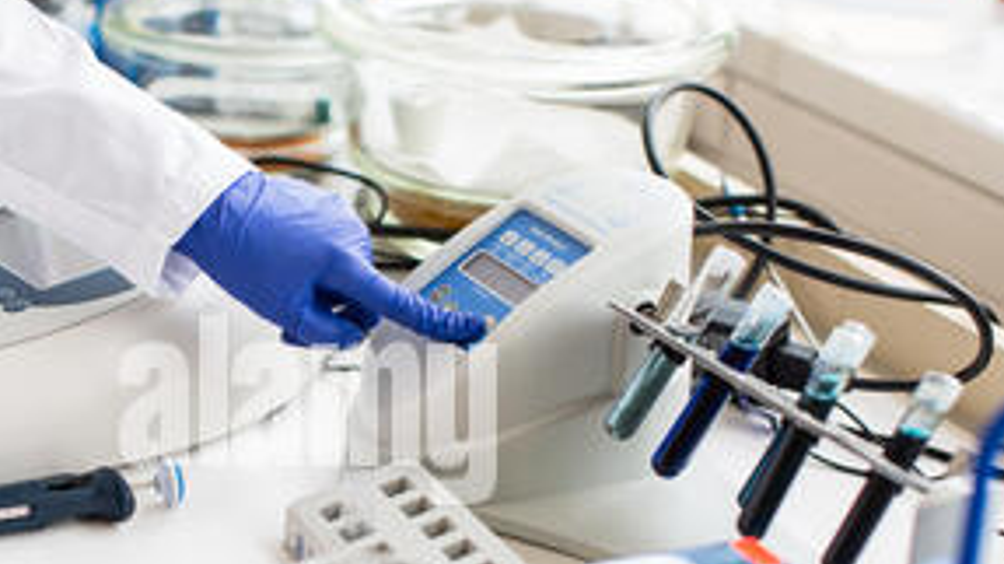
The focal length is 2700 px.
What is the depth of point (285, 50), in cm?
174.2
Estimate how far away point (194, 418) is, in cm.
140.6
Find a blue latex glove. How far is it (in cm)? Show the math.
Pixel: (309, 267)
Endpoints: (204, 211), (474, 341)
Apparent span = sqrt((474 - 204)^2 + (341 - 211)^2) = 300 px
True span ≈ 15.6 cm
Depth = focal length * true span / apparent span = 2700 * 15.6 / 300 = 140.4 cm
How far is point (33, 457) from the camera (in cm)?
136.3
